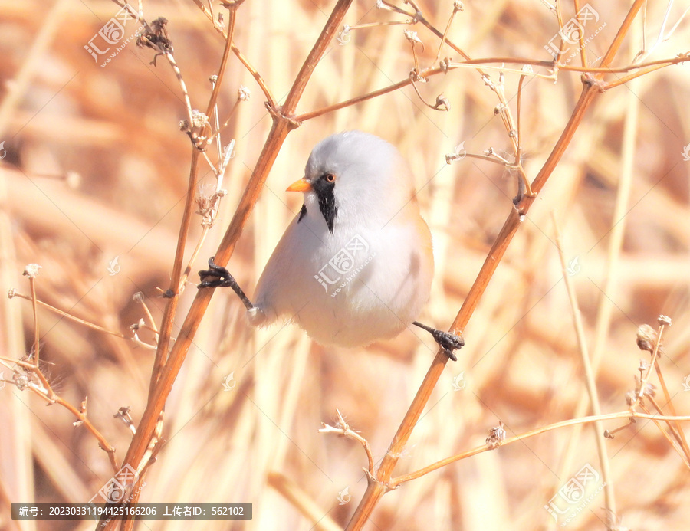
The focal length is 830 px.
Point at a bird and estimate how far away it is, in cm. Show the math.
Pixel: (347, 250)
Edges: (317, 342), (384, 142)
Apparent size = √((384 - 317)² + (342 - 142)²) = 211 px
Physical size ≈ 6.8 cm
Depth = focal length × physical size / apparent size = 830 × 6.8 / 211 = 26.7 cm
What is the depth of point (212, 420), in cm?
35.4
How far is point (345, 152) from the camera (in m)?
0.26
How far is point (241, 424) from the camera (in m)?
0.35
